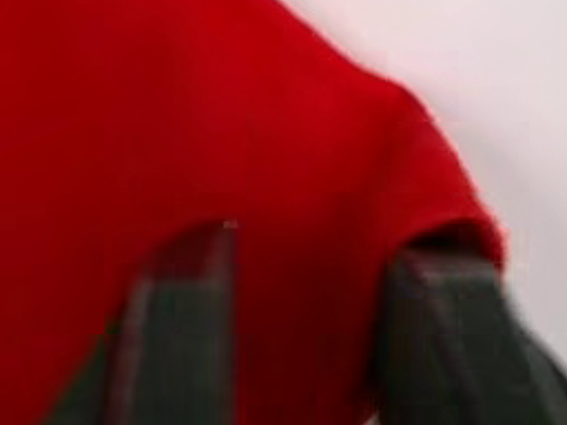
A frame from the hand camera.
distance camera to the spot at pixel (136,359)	68 millimeters
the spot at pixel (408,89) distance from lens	104 millimeters
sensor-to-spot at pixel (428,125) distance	103 millimeters
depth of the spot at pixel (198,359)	68 millimeters
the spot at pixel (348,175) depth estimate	101 millimeters
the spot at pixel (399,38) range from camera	106 millimeters
